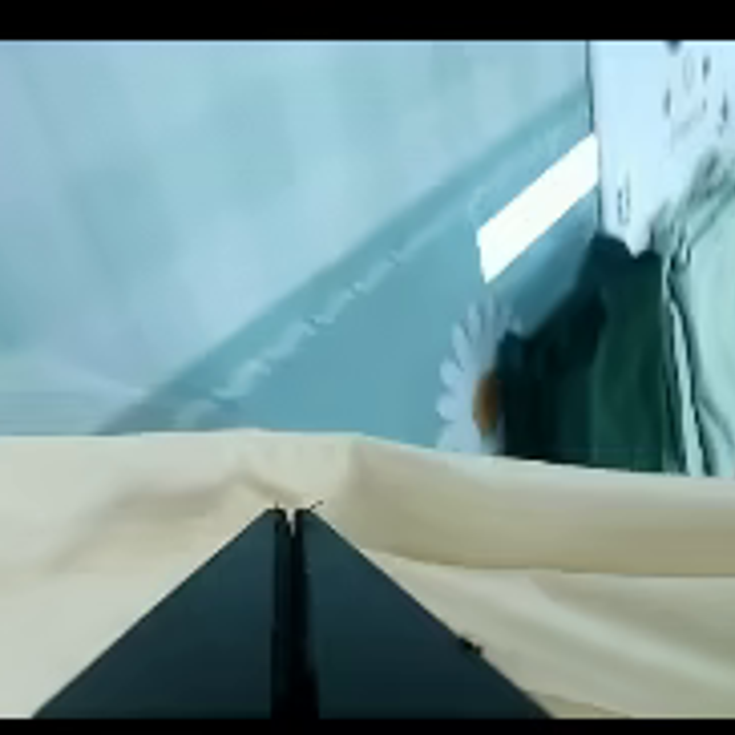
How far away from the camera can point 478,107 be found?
0.532m

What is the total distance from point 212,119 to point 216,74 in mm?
16

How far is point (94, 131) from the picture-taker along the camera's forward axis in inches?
12.91

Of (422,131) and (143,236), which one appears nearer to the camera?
(143,236)

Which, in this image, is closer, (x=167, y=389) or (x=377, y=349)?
(x=167, y=389)

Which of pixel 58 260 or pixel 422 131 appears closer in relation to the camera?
pixel 58 260

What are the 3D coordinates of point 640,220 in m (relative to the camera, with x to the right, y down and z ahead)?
(0.205, -0.111, 0.752)

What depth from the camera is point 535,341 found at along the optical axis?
62.2 cm

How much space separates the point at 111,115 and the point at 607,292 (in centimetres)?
40.7

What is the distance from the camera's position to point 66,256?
326mm

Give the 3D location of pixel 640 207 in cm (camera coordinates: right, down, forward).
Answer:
(20.4, -12.0, 74.8)

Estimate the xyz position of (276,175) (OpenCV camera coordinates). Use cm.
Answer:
(-3.8, -8.0, 40.6)

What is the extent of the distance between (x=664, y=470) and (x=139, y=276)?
1.761 ft

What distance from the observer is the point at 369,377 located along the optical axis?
0.485 meters

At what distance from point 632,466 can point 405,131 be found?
33.6 cm

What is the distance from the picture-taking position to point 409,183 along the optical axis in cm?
48.9

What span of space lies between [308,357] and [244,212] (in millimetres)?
79

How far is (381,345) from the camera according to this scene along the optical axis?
490 mm

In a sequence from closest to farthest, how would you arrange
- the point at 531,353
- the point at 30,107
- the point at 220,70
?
the point at 30,107
the point at 220,70
the point at 531,353

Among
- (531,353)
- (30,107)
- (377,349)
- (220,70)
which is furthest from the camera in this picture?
(531,353)

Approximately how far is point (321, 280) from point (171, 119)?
0.113m

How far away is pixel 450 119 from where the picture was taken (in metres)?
0.512

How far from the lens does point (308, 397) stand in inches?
17.61
